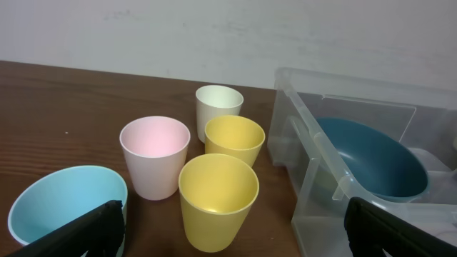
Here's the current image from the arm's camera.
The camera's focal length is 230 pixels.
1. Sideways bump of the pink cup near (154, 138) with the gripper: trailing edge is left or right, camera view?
right
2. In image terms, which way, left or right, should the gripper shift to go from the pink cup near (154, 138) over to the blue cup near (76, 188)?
left
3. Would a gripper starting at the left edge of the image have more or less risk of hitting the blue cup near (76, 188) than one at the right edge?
more
